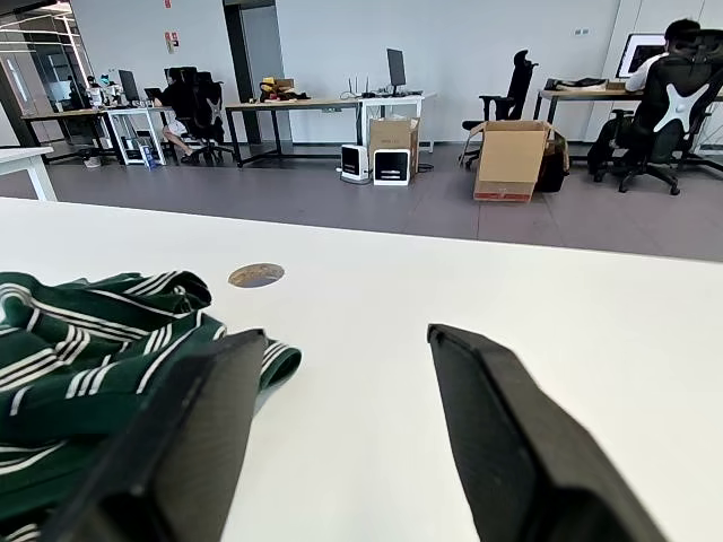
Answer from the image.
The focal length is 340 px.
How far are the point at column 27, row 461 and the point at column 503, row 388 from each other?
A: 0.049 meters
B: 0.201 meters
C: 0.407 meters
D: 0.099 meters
B
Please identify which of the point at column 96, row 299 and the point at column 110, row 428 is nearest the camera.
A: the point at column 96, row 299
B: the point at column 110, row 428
B
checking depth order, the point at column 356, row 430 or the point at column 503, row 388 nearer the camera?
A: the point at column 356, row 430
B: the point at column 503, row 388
B
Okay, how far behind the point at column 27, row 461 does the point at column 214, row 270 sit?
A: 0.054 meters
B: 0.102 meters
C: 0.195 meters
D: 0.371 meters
C
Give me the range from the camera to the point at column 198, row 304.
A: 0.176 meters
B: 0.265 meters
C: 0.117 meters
B
